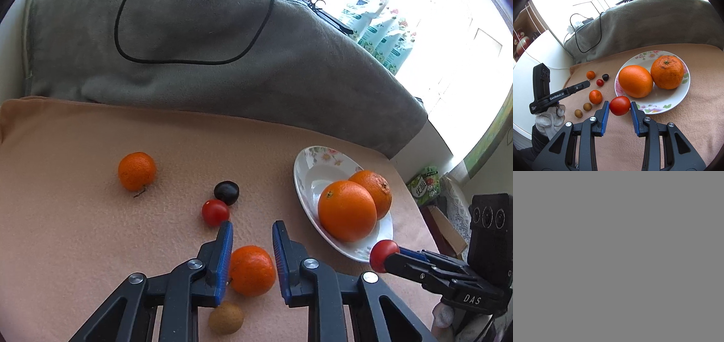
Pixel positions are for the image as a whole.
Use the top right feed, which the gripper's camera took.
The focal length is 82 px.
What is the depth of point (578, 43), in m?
0.334
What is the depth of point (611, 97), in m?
0.223
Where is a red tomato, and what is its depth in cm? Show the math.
Pixel: (619, 105)
Edge pixels: (610, 110), (630, 101)
Size in the image = sqrt((630 - 610)^2 + (110 - 101)^2) = 22 px
Real size: about 3.2 cm
Depth = focal length * real size / size in the image = 82 * 3.2 / 22 = 11.9 cm
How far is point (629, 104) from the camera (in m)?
0.115
